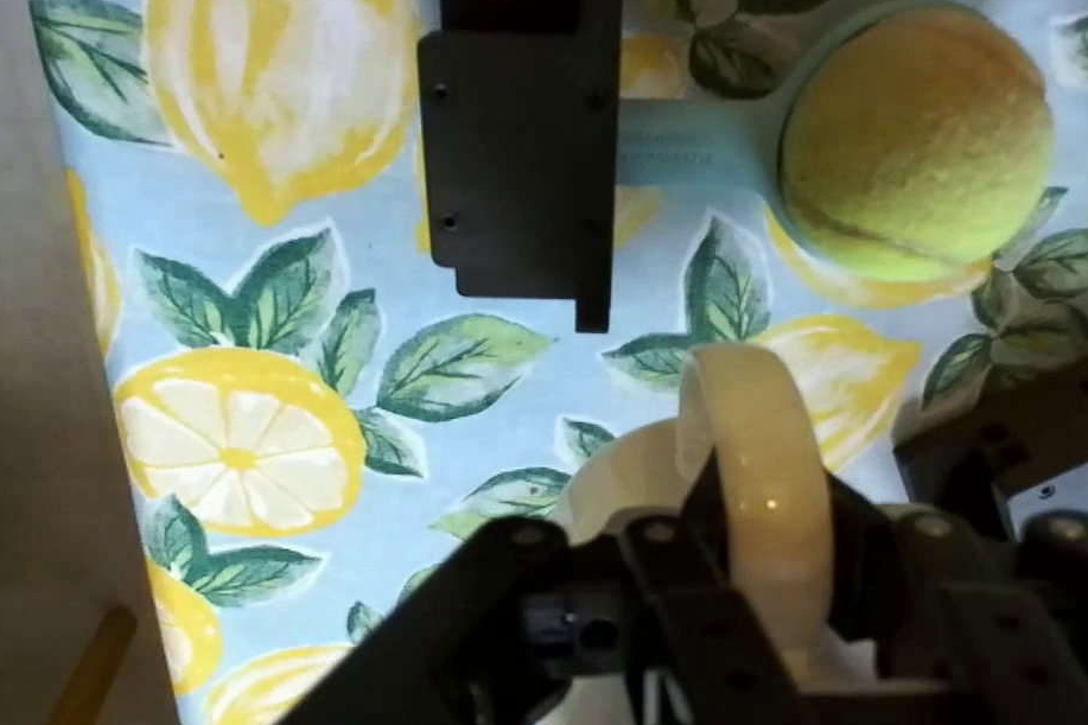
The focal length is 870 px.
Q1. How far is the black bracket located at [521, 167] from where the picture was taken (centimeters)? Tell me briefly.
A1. 20.9 cm or so.

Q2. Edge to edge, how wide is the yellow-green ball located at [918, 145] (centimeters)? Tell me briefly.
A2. About 6.4 cm, judging by the image.

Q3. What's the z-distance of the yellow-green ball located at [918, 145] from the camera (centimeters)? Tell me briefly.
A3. It's about 19.8 cm away.

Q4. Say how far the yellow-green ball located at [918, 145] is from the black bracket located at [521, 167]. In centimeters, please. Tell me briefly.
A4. Close to 9.2 cm.

